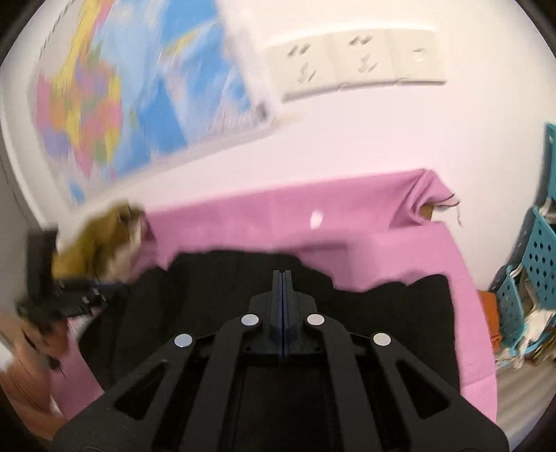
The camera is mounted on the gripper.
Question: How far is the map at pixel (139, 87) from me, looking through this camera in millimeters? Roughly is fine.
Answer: 271

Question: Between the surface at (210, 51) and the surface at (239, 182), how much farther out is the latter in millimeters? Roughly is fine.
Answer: 146

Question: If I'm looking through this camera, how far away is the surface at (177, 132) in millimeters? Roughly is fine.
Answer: 328

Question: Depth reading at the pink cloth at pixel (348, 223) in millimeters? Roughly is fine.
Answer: 336

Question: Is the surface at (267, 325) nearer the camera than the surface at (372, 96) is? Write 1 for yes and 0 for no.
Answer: 1

